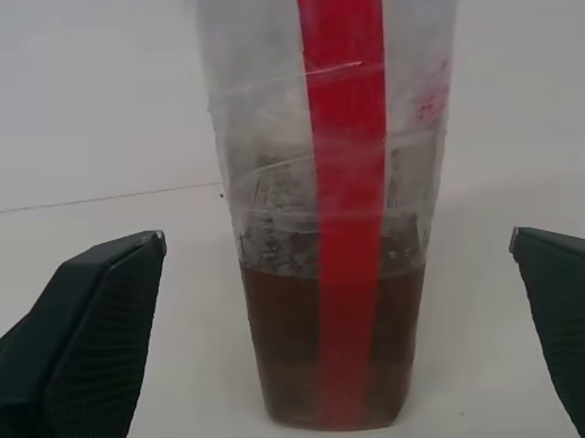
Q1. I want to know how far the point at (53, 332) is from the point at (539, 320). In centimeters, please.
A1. Roughly 8 cm.

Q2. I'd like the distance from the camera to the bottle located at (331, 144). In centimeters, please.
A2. 10 cm.

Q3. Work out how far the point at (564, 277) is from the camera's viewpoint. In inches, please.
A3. Maybe 3 in.

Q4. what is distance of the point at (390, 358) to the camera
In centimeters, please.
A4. The point at (390, 358) sits about 14 cm away.

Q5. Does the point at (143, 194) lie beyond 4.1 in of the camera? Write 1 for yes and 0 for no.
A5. 1

